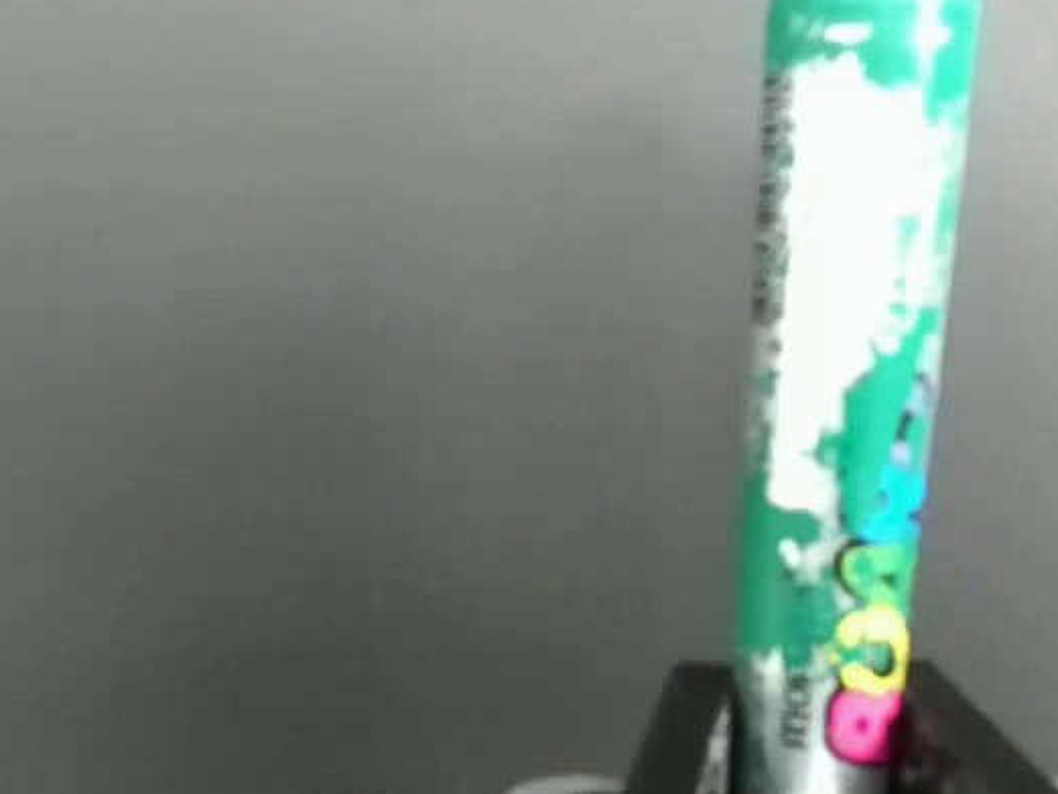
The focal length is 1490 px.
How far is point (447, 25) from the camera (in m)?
0.193
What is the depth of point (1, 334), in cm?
20.1
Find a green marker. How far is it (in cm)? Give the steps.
Pixel: (847, 315)
Edges: (744, 481), (924, 496)
Span in the image = sqrt((924 - 744)^2 + (496 - 481)^2) = 181 px
Physical span ≈ 1.7 cm
Distance = focal length * physical span / span in the image = 1490 * 1.7 / 181 = 14.0 cm
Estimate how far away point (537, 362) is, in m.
0.202
